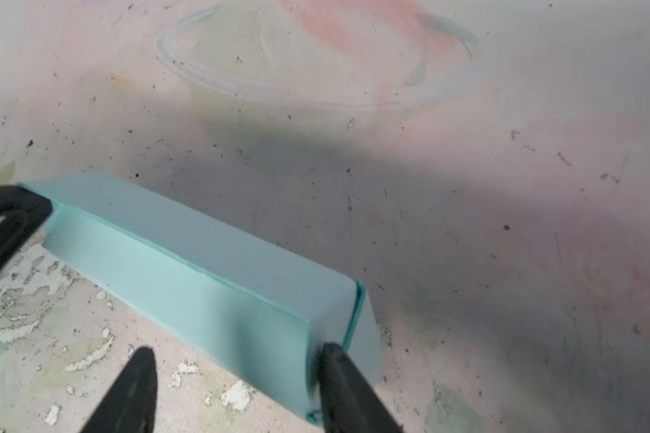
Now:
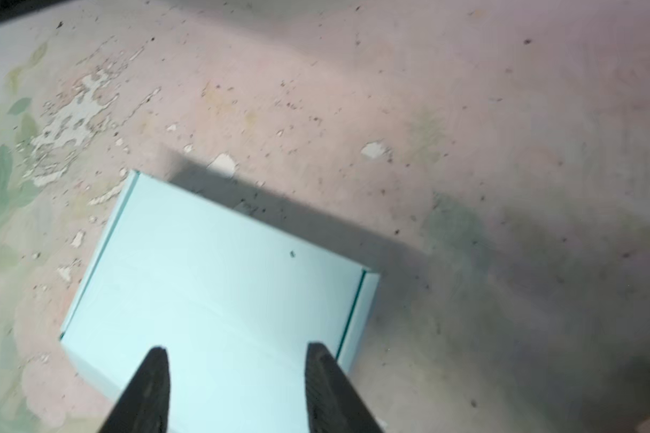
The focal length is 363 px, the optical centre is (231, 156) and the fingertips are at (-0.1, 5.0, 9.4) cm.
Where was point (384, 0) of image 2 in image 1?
[373, 165]
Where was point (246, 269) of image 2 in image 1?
out of view
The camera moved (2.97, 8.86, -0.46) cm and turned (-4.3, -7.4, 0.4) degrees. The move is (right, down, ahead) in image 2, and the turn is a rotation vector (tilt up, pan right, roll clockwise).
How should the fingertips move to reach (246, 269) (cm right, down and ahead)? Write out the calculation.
Same point in image 1: out of view, so can't triangulate
Estimated depth ≈ 18.8 cm
Right of the camera ≈ 0.8 cm
Down from the camera ≈ 5.5 cm
Offset = (right, down, depth) - fingertips = (0.8, 5.5, 18.8) - (-0.1, 5.0, 9.4) = (0.9, 0.5, 9.4) cm
Between the fingers? no
